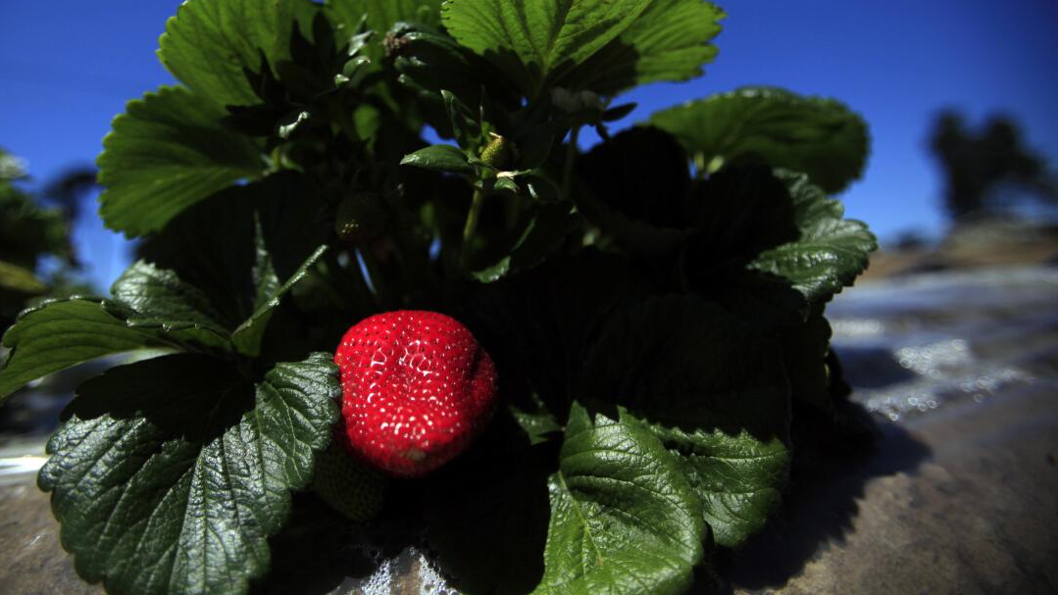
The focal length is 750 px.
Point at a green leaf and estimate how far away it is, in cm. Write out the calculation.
Pixel: (703, 403)
Opposite edges: (636, 302), (774, 509)
Span in pixels = √((774 − 636)² + (509 − 302)²) = 249 px
True span ≈ 6.3 cm
Depth = focal length × true span ÷ span in pixels = 750 × 6.3 ÷ 249 = 19.0 cm
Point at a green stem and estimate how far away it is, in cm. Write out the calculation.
Pixel: (471, 225)
Opposite edges: (462, 268), (479, 189)
Span in pixels = √((479 − 462)² + (268 − 189)²) = 81 px
True span ≈ 2.3 cm
Depth = focal length × true span ÷ span in pixels = 750 × 2.3 ÷ 81 = 21.3 cm
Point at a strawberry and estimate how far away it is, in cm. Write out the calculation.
Pixel: (413, 390)
Opposite edges: (404, 476), (421, 312)
Span in pixels = √((421 − 404)² + (476 − 312)²) = 165 px
True span ≈ 4.0 cm
Depth = focal length × true span ÷ span in pixels = 750 × 4.0 ÷ 165 = 18.2 cm
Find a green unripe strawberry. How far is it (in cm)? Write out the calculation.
Pixel: (347, 484)
Opposite edges: (318, 455), (377, 514)
Span in pixels = √((377 − 318)² + (514 − 455)²) = 83 px
True span ≈ 2.2 cm
Depth = focal length × true span ÷ span in pixels = 750 × 2.2 ÷ 83 = 19.9 cm
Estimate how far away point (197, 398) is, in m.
0.187
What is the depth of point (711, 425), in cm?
18.7
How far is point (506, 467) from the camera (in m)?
0.194
